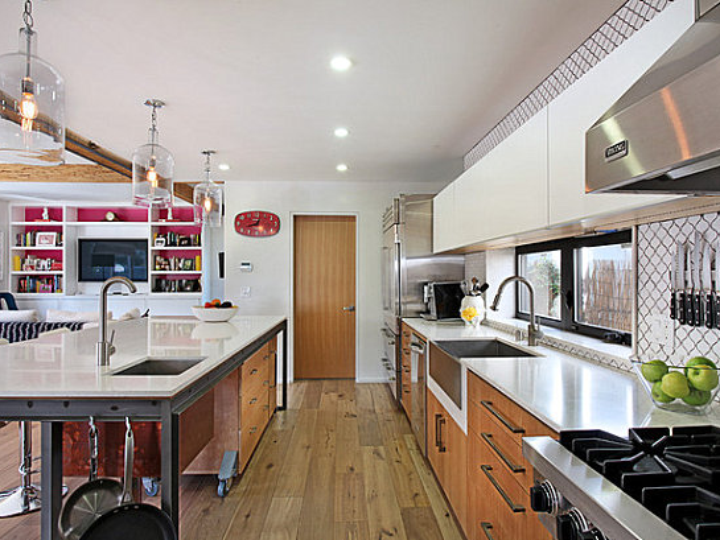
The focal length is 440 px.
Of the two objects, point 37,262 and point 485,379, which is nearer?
point 485,379

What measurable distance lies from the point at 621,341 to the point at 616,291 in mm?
265

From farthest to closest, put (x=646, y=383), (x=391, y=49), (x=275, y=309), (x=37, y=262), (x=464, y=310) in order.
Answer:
(x=37, y=262) → (x=275, y=309) → (x=464, y=310) → (x=391, y=49) → (x=646, y=383)

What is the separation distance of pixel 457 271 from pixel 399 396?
139 centimetres

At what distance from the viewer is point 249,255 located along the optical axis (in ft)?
18.4

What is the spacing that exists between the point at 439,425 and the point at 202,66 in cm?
251

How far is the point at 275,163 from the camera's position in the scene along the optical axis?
15.6 ft

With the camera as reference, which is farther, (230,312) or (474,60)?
(230,312)

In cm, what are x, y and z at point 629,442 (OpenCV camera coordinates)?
(63, 41, 102)

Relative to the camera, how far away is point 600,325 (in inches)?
94.6

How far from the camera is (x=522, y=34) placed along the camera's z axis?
2.15m

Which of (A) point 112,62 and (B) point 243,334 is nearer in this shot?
(A) point 112,62

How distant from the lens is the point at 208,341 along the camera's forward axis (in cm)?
281

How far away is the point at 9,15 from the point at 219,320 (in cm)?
231

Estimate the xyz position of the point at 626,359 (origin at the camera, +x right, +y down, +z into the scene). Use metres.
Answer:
(1.14, 0.38, 1.86)

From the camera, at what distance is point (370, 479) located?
9.46ft

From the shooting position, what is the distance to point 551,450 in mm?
1020

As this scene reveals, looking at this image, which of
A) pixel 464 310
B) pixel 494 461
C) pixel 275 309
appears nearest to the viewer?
pixel 494 461

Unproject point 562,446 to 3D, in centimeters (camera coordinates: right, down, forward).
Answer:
(48, 42, 104)

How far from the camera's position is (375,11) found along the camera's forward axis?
1977 mm

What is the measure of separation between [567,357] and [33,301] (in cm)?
857

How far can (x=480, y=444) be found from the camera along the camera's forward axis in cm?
181

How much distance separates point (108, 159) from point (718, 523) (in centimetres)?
533
